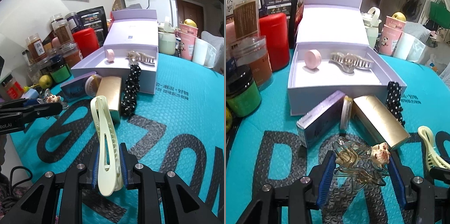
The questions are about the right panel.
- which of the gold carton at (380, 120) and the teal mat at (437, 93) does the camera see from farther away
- The teal mat.
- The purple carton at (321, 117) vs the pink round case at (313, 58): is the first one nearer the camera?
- Yes.
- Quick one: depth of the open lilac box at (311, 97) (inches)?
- Around 8.5 inches.
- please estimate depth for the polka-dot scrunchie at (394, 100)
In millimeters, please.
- Around 212 millimeters.
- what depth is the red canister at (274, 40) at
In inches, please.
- Around 10.9 inches.
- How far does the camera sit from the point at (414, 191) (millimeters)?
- Around 62 millimeters.
